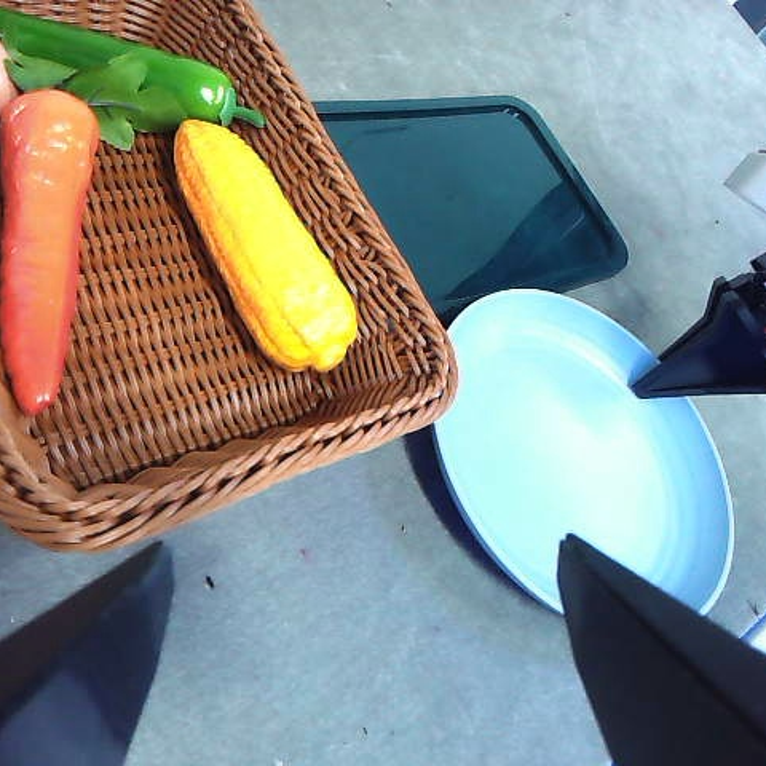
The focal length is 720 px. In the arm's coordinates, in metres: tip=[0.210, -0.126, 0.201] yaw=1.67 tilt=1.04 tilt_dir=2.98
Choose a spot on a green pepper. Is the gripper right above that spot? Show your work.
Green pepper: pixel (118, 66)
Where the gripper would land: (170, 746)
Offset right in the picture ~ -0.078 m
Offset up in the picture ~ 0.267 m
Picture right, in the arm's axes = (cos(yaw), sin(yaw)) = (cos(1.67), sin(1.67)) = (-0.099, 0.995)
Picture up, in the arm's axes = (-sin(yaw), cos(yaw)) = (-0.995, -0.099)
Move = offset right * picture right + offset up * picture up = -0.078 * (-0.099, 0.995) + 0.267 * (-0.995, -0.099) = (-0.258, -0.104) m
Goal = tip + move = (0.210, -0.126) + (-0.258, -0.104) = (-0.048, -0.230) m
Distance to move = sqrt((-0.258)**2 + (-0.104)**2) = 0.278 m
Lined up (within 0.02 m)? 0.278 >= 0.02, so no
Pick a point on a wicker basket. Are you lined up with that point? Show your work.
Wicker basket: pixel (213, 431)
Where the gripper would land: (170, 746)
Offset right in the picture ~ -0.004 m
Offset up in the picture ~ 0.118 m
Picture right, in the arm's axes = (cos(yaw), sin(yaw)) = (cos(1.67), sin(1.67)) = (-0.099, 0.995)
Picture up, in the arm's axes = (-sin(yaw), cos(yaw)) = (-0.995, -0.099)
Move = offset right * picture right + offset up * picture up = -0.004 * (-0.099, 0.995) + 0.118 * (-0.995, -0.099) = (-0.117, -0.016) m
Goal = tip + move = (0.210, -0.126) + (-0.117, -0.016) = (0.093, -0.142) m
Distance to move = sqrt((-0.117)**2 + (-0.016)**2) = 0.118 m
Lined up (within 0.02 m)? 0.118 >= 0.02, so no
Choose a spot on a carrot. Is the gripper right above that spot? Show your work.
Carrot: pixel (40, 232)
Where the gripper would land: (170, 746)
Offset right in the picture ~ -0.087 m
Offset up in the picture ~ 0.167 m
Picture right, in the arm's axes = (cos(yaw), sin(yaw)) = (cos(1.67), sin(1.67)) = (-0.099, 0.995)
Picture up, in the arm's axes = (-sin(yaw), cos(yaw)) = (-0.995, -0.099)
Move = offset right * picture right + offset up * picture up = -0.087 * (-0.099, 0.995) + 0.167 * (-0.995, -0.099) = (-0.158, -0.103) m
Goal = tip + move = (0.210, -0.126) + (-0.158, -0.103) = (0.052, -0.229) m
Distance to move = sqrt((-0.158)**2 + (-0.103)**2) = 0.189 m
Lined up (within 0.02 m)? 0.189 >= 0.02, so no
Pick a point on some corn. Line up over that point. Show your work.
Corn: pixel (264, 249)
Where the gripper would land: (170, 746)
Offset right in the picture ~ -0.001 m
Offset up in the picture ~ 0.184 m
Picture right, in the arm's axes = (cos(yaw), sin(yaw)) = (cos(1.67), sin(1.67)) = (-0.099, 0.995)
Picture up, in the arm's axes = (-sin(yaw), cos(yaw)) = (-0.995, -0.099)
Move = offset right * picture right + offset up * picture up = -0.001 * (-0.099, 0.995) + 0.184 * (-0.995, -0.099) = (-0.183, -0.019) m
Goal = tip + move = (0.210, -0.126) + (-0.183, -0.019) = (0.027, -0.145) m
Distance to move = sqrt((-0.183)**2 + (-0.019)**2) = 0.184 m
Lined up before moving (within 0.02 m)? 0.184 >= 0.02, so no
